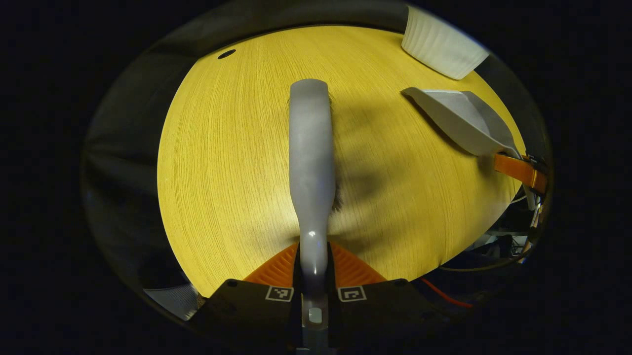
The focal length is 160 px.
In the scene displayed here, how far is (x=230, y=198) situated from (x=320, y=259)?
117 mm

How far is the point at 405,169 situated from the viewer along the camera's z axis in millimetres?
154

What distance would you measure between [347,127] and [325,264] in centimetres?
14.9

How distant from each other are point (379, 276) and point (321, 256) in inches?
1.79

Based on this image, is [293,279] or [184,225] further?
[184,225]

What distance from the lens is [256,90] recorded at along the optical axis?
0.529 ft

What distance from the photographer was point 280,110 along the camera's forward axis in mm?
160

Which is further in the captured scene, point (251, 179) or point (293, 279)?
point (251, 179)

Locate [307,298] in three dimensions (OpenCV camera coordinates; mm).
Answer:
(-7, 104, 91)

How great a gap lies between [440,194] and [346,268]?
156 mm

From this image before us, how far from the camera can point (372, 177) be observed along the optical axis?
15.3 centimetres

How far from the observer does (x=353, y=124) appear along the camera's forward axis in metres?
0.16

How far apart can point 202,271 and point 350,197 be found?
0.771ft

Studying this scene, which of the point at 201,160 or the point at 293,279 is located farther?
the point at 201,160

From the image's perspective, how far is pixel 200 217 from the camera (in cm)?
15.1

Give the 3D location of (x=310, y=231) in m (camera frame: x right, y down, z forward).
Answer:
(-0.004, 0.041, 0.108)

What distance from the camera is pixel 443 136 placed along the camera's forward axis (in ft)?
0.52

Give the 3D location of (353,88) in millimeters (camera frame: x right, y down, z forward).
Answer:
(47, -132, 162)

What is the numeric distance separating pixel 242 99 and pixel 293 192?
0.15m

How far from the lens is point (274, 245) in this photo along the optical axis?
0.15m

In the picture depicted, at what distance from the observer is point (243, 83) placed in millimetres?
162
